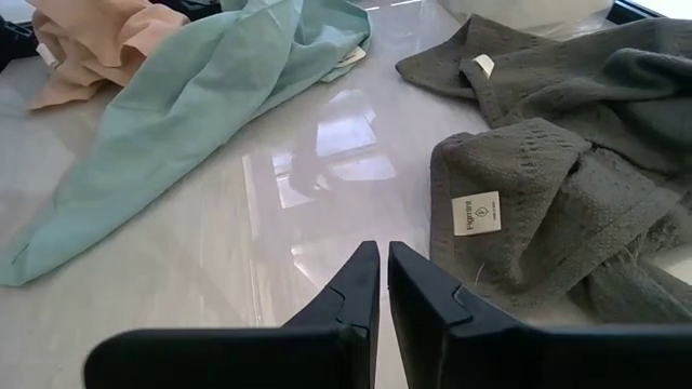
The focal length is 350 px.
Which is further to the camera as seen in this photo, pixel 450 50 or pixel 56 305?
pixel 450 50

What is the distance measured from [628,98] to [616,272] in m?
0.152

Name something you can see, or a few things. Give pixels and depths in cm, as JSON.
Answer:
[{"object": "grey towel", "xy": [562, 205], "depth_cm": 19.1}]

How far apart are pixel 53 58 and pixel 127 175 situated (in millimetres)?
189

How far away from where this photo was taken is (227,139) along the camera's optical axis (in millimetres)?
298

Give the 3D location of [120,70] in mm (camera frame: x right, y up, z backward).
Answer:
(-234, 127, -350)

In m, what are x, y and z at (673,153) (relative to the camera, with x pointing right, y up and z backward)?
(0.212, 0.028, -0.229)

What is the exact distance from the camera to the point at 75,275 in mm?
223

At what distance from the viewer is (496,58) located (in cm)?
32.6

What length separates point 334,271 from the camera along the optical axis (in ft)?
0.703

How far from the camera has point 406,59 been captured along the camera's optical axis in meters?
0.367

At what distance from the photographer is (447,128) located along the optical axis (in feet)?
0.975

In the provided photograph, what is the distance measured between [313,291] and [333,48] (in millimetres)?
264

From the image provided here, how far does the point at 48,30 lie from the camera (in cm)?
35.0

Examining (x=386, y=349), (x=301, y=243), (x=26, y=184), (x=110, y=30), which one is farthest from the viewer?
(x=110, y=30)

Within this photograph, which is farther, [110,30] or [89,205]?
[110,30]

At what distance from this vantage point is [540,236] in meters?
0.192

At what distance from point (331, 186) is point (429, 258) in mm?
92
